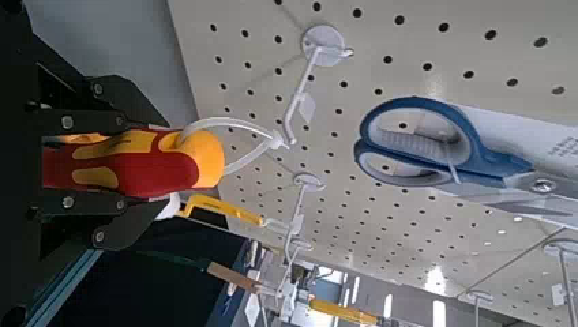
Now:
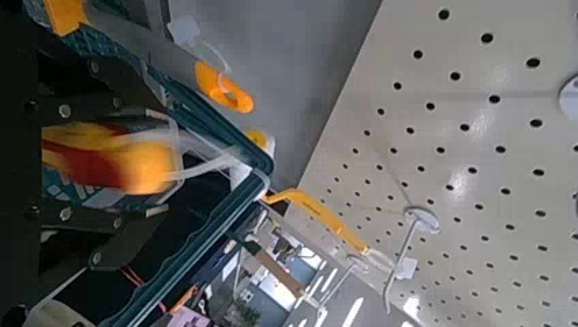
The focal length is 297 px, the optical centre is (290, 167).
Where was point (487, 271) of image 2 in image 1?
[374, 205]
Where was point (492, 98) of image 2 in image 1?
[278, 71]
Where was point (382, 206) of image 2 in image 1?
[280, 185]
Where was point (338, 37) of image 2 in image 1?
[179, 66]
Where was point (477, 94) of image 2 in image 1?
[268, 72]
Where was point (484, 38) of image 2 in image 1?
[244, 34]
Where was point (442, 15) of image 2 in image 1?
[213, 28]
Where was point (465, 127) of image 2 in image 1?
[279, 98]
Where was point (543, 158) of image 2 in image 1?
[333, 100]
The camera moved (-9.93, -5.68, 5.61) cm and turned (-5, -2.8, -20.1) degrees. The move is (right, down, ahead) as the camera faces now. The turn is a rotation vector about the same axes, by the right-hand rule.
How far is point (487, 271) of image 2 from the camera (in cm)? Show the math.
In image 1: (374, 205)
Lens distortion: small
Corrected for the turn = (374, 205) rotated by (5, 2.8, 20.1) degrees = (375, 209)
Shift in x = 375 - 487 = -112 px
Pixels from centre = 375 - 290 = 85 px
Depth = (focal length * move right - pixels from centre * move ahead) / shift = (297 * (-9.93) - 85 * 5.61) / (-112) = (-2949.21 - 476.85) / (-112) = -3426.06 / (-112) = 30.6 cm
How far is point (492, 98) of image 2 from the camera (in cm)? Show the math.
In image 1: (278, 71)
Lens distortion: small
Corrected for the turn = (278, 71) rotated by (5, 2.8, 20.1) degrees = (332, 46)
Shift in x = 332 - 492 = -160 px
Pixels from centre = 332 - 290 = 42 px
Depth = (focal length * move right - pixels from centre * move ahead) / shift = (297 * (-9.93) - 42 * 5.61) / (-160) = (-2949.21 - 235.62) / (-160) = -3184.83 / (-160) = 19.9 cm
